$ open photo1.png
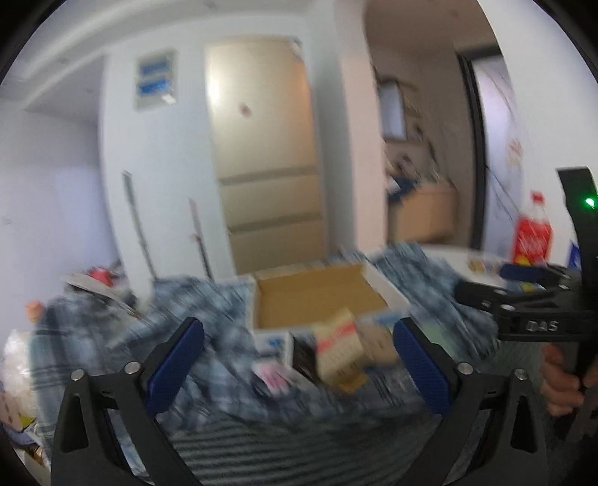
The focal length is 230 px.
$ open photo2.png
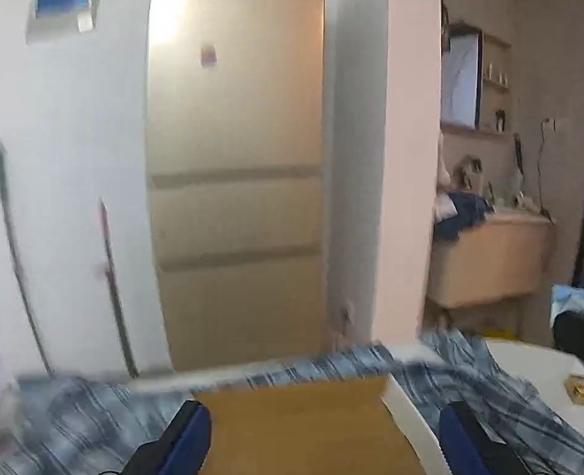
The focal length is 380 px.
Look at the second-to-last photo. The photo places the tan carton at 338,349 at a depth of 23 cm.
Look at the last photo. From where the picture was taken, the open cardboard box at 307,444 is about 36 cm away.
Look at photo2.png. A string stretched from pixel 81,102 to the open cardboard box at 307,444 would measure 153 cm.
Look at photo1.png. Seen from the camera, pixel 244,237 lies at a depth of 116 cm.
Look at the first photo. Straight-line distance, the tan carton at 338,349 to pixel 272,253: 102 cm.
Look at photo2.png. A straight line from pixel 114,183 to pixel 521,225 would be 180 cm long.
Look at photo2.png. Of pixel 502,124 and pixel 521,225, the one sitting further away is pixel 502,124.
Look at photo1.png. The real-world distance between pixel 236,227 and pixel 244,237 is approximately 7 cm.
